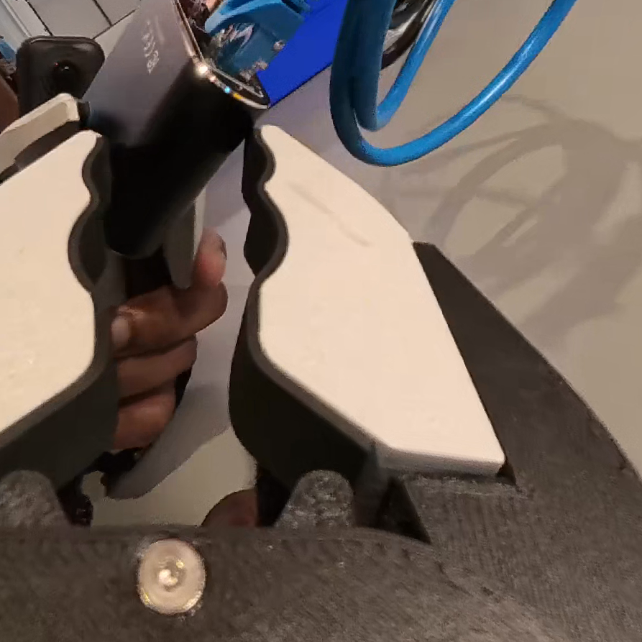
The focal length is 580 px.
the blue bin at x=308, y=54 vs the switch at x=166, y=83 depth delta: 39.5 centimeters
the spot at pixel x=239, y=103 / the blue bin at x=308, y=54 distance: 44.3 centimeters
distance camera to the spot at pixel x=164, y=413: 23.9 centimeters
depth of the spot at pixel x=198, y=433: 25.8 centimeters
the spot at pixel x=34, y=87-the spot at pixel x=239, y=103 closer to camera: The spot at pixel x=239, y=103
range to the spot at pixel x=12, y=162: 16.0 centimeters
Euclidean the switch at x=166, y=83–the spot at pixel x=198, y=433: 17.2 centimeters
